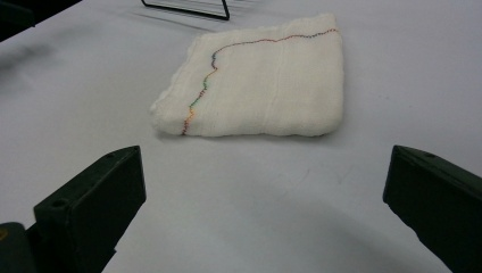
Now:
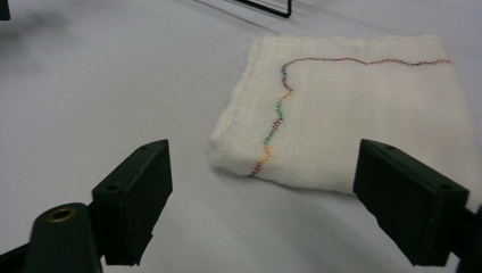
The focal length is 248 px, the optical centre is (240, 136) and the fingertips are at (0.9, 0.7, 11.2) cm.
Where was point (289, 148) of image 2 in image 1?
[207, 107]
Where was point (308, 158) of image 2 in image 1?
[221, 112]
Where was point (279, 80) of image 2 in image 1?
[208, 63]
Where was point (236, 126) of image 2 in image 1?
[170, 98]
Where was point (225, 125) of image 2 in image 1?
[162, 99]
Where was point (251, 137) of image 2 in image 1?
[181, 103]
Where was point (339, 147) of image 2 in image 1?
[244, 101]
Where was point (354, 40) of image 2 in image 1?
[270, 26]
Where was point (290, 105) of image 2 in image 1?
[213, 78]
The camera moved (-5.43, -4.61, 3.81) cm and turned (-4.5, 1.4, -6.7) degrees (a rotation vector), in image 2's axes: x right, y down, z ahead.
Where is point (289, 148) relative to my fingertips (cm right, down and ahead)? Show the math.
Match in image 1: (207, 107)
Lens distortion: small
With the camera's turn undone = (207, 107) rotated by (4.5, -1.4, 6.7) degrees = (205, 83)
Shift in x = 205 - 289 = -84 px
Pixels from centre = 205 - 240 = -35 px
Depth = (focal length · move right - pixels from centre · move ahead) / shift = (248 · (-5.43) - (-35) · 3.81) / (-84) = (-1346.64 - (-133.35)) / (-84) = -1213.29 / (-84) = 14.4 cm
Right of the camera = (x - centre x) · depth / focal length = (289 - 240) · 14.4 / 248 = 2.8 cm
Down from the camera = (y - centre y) · depth / focal length = (148 - 136) · 14.4 / 248 = 0.7 cm
From the fingertips = (right, down, depth) - fingertips = (2.8, 0.7, 14.4) - (0.9, 0.7, 11.2) = (1.9, 0.0, 3.2) cm
If I closed now, would that point be between the fingertips? no
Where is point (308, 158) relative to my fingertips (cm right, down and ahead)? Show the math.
Match in image 1: (221, 112)
Lens distortion: small
With the camera's turn undone = (221, 112) rotated by (4.5, -1.4, 6.7) degrees = (219, 90)
Shift in x = 219 - 308 = -89 px
Pixels from centre = 219 - 240 = -21 px
Depth = (focal length · move right - pixels from centre · move ahead) / shift = (248 · (-5.43) - (-21) · 3.81) / (-89) = (-1346.64 - (-80.01)) / (-89) = -1266.63 / (-89) = 14.2 cm
Right of the camera = (x - centre x) · depth / focal length = (308 - 240) · 14.2 / 248 = 3.9 cm
Down from the camera = (y - centre y) · depth / focal length = (158 - 136) · 14.2 / 248 = 1.3 cm
From the fingertips = (right, down, depth) - fingertips = (3.9, 1.3, 14.2) - (0.9, 0.7, 11.2) = (3.0, 0.6, 3.0) cm
If I closed now, would that point be between the fingertips? no
